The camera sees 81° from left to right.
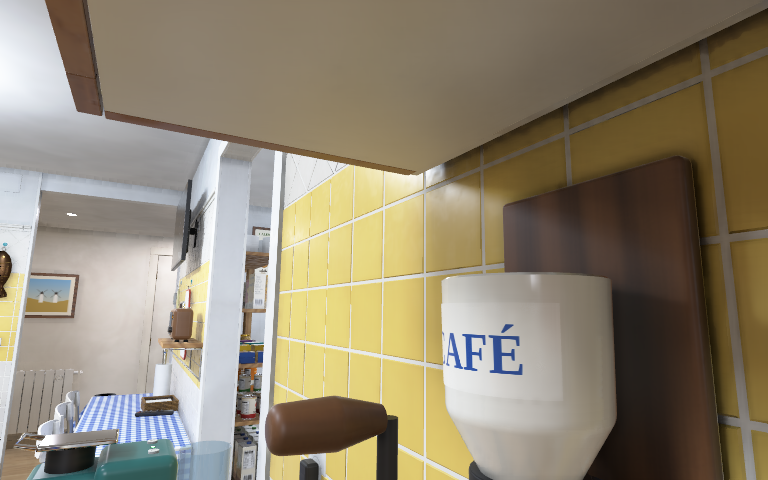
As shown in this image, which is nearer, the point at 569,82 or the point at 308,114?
the point at 569,82

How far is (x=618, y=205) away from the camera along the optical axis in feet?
0.97

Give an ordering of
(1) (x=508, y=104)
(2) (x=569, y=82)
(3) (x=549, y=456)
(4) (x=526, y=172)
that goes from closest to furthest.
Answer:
(3) (x=549, y=456)
(2) (x=569, y=82)
(1) (x=508, y=104)
(4) (x=526, y=172)

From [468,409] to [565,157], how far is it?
0.709 ft

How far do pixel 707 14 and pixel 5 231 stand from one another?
403.6cm

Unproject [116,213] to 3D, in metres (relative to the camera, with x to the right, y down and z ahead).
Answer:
(-2.408, -0.239, 4.023)

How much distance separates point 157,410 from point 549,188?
9.344 ft

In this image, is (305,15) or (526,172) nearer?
(305,15)

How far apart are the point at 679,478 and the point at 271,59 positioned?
13.45 inches

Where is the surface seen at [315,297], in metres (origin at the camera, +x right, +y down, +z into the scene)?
(-0.126, 0.106, 0.823)

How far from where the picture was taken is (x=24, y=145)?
8.994 feet

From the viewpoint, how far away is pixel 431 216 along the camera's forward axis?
51.4 cm

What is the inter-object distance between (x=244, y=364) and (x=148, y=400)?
0.98 metres

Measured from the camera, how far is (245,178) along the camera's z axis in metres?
2.11

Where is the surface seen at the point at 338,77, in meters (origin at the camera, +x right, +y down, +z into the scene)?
(-0.031, -0.110, 0.302)

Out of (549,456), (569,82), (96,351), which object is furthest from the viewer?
(96,351)

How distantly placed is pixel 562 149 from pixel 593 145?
0.03 meters

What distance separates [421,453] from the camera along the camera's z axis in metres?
0.49

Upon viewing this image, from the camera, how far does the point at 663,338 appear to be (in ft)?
0.86

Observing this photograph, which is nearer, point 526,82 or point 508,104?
point 526,82

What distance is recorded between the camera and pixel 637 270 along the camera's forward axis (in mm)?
279

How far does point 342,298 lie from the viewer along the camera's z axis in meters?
0.71

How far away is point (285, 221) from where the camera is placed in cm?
104.5
